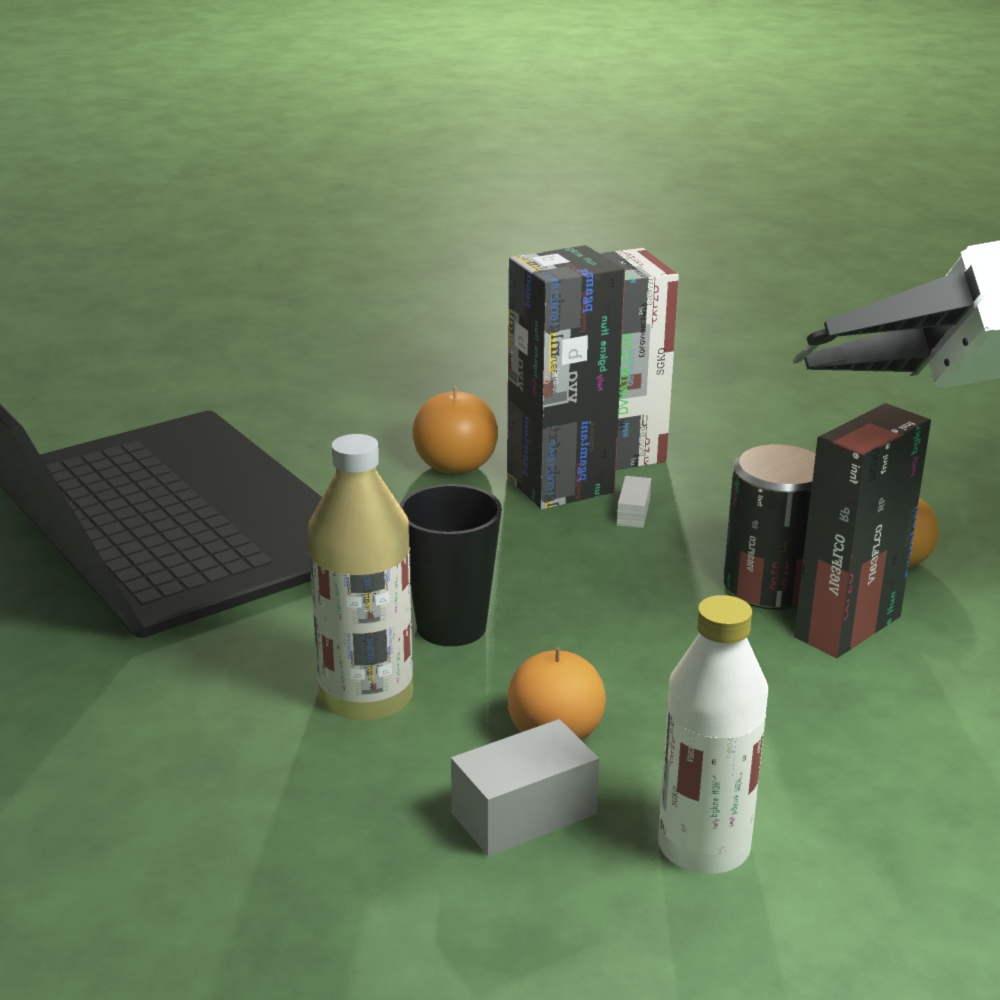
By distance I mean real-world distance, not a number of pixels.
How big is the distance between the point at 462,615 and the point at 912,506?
34.0 cm

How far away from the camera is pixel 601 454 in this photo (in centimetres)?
131.8

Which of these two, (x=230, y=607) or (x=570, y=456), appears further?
(x=570, y=456)

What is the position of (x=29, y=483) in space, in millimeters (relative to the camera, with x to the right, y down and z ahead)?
(-346, -12, 1116)

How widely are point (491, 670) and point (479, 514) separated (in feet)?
0.386

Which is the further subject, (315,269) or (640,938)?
(315,269)

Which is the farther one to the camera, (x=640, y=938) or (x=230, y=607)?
(x=230, y=607)

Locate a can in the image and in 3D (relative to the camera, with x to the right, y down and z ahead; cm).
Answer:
[768, 525], at (20.1, 1.9, 113.9)

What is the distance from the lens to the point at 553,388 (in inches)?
49.79

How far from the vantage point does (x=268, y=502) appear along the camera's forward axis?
51.16 inches

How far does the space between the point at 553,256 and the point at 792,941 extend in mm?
620

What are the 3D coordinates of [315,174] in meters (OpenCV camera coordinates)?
(-0.267, -0.471, 2.197)

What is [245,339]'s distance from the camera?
1.649 metres

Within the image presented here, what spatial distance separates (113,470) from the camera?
53.07 inches

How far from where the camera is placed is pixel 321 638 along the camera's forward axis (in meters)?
1.033

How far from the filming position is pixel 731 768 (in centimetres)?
87.9

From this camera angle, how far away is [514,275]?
4.153ft

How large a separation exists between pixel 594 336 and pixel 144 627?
0.433 meters
